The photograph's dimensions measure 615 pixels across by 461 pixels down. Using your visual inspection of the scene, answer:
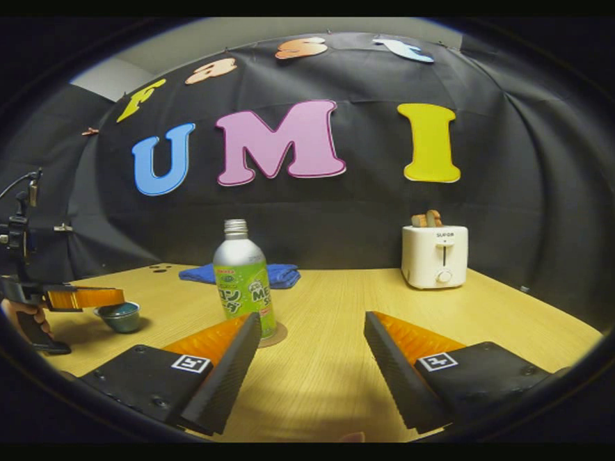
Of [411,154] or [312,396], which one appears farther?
[411,154]

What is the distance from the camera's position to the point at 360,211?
0.560 m

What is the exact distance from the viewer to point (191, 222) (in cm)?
63.8

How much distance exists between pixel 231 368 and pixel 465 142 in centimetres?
76.7

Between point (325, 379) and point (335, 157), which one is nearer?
point (325, 379)

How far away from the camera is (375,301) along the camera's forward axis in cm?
35.4

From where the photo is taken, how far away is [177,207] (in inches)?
24.79

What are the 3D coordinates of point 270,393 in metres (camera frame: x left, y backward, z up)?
(0.035, -0.130, -0.167)

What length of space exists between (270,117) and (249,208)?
0.322m

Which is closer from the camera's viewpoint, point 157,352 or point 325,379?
point 157,352

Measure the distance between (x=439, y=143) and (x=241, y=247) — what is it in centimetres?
61.2

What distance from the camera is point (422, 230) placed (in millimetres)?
391

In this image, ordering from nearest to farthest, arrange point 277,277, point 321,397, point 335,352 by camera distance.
1. point 321,397
2. point 335,352
3. point 277,277

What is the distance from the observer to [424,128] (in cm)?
46.6

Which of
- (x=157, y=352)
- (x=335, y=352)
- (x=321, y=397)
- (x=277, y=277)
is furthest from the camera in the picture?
(x=277, y=277)

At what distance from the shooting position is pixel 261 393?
0.130m

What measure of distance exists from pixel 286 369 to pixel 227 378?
147 mm

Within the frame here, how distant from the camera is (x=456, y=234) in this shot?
356 mm

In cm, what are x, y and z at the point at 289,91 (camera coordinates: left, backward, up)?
(5.8, -48.9, 48.5)

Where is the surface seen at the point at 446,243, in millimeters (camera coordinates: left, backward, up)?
(-283, -356, -24)

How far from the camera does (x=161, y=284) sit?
1.514 ft

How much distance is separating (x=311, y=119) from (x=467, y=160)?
0.493m

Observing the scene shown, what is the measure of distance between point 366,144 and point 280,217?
0.337 metres
